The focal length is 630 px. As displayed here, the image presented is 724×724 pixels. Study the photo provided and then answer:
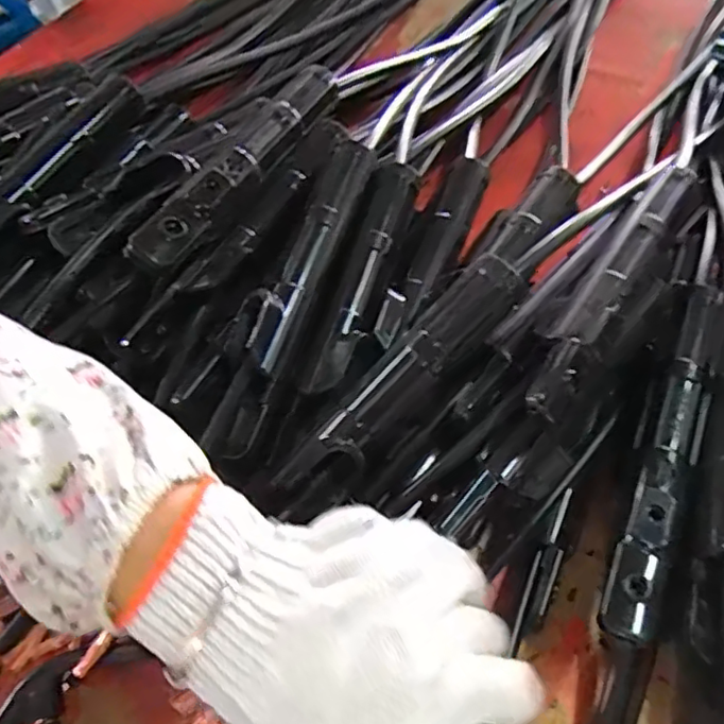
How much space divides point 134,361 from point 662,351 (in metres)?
0.278

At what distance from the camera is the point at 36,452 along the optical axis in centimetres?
21.2

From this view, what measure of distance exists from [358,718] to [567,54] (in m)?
0.560

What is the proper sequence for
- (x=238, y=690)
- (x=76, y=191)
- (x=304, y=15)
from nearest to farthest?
(x=238, y=690) < (x=76, y=191) < (x=304, y=15)

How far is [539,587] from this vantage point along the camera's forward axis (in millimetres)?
310

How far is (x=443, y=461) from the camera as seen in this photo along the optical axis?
0.293 meters

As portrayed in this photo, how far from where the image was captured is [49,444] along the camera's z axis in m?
0.213

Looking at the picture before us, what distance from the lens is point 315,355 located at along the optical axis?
330 mm

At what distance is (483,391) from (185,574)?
16.2cm

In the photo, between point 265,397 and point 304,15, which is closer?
point 265,397

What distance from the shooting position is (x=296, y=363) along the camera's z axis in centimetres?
32.4

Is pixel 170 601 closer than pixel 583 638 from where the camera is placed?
Yes

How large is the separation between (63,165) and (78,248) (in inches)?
2.75

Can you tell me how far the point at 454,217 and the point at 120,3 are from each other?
0.555m

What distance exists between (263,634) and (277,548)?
30 mm

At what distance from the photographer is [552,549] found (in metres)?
0.321

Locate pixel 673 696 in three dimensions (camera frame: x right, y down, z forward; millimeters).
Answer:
(154, 165, 301)

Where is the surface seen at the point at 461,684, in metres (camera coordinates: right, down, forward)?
(0.033, 0.108, 0.207)

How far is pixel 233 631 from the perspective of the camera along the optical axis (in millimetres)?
204

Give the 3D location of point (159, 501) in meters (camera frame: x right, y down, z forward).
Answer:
(-0.069, 0.048, 0.215)

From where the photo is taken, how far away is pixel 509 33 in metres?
0.573

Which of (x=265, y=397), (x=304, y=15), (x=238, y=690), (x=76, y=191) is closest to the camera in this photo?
(x=238, y=690)

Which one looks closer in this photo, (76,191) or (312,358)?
(312,358)
